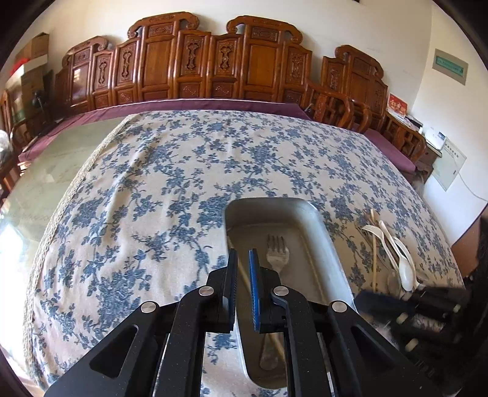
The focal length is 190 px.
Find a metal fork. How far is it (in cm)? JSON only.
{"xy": [277, 254], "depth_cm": 22.3}
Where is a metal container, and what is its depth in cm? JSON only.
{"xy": [314, 272], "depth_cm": 22.8}
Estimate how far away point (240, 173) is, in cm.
35.2
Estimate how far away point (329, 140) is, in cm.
54.3
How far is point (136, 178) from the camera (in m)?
0.31
